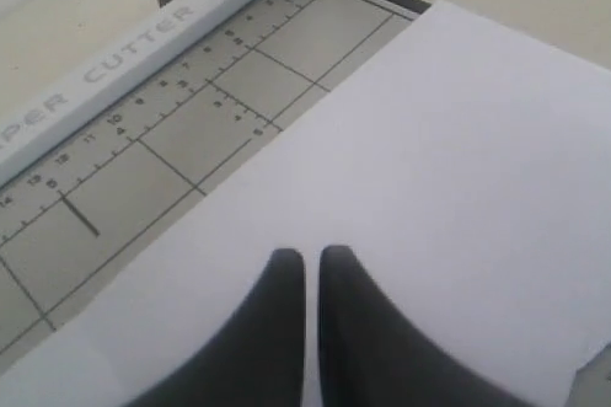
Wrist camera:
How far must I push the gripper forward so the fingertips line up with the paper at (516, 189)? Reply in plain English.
To be level with the paper at (516, 189), the gripper must still advance 1.4 inches.
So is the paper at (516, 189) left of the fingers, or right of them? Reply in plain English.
Relative to the end effector, the paper at (516, 189) falls on the right.
